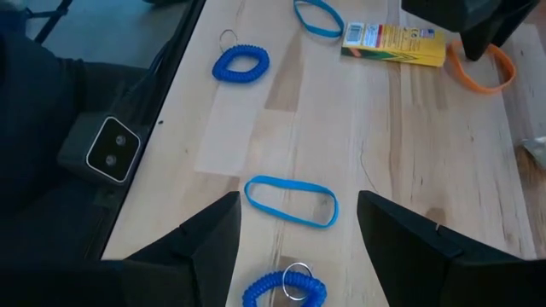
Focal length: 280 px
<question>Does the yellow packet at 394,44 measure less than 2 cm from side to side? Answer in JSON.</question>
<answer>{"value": false}</answer>
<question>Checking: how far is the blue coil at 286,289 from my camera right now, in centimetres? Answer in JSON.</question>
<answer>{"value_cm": 19.3}</answer>
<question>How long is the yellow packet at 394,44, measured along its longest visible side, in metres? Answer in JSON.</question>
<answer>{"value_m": 0.094}</answer>
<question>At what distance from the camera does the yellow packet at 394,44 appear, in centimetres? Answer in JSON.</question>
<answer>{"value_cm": 26.6}</answer>
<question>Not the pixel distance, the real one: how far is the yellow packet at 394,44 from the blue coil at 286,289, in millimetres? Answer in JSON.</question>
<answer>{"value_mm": 238}</answer>
